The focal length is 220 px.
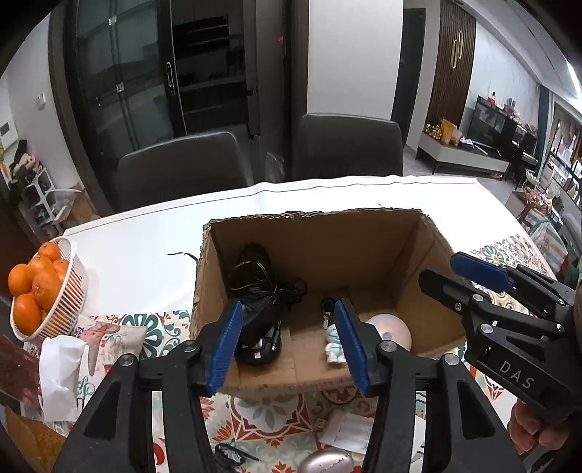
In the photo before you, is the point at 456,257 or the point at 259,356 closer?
the point at 456,257

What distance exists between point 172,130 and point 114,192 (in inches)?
27.47

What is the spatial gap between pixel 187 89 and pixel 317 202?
2.936m

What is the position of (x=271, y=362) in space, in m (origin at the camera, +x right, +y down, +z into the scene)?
(-0.020, 0.139, 0.245)

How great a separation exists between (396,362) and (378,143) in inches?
29.39

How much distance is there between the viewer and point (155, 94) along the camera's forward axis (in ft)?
2.932

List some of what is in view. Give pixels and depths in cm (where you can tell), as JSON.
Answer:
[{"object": "white card", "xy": [349, 429], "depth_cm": 18.6}, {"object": "crumpled tissue", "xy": [60, 375]}, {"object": "open cardboard box", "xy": [317, 240], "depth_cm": 23.1}, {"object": "small white-and-blue figurine keychain", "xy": [333, 346], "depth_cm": 24.8}]

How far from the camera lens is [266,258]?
22.9 centimetres

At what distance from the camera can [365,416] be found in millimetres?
201

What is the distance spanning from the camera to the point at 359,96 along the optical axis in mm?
1071

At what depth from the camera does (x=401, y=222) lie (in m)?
0.224

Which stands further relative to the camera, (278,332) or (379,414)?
(278,332)

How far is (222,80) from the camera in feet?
7.271

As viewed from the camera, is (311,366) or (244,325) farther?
(311,366)

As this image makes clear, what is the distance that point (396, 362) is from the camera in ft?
0.210

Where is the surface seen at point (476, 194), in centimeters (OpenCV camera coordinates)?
(62.2, -17.4, 53.1)

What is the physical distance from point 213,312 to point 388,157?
0.733 metres

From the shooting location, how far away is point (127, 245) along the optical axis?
1.264ft
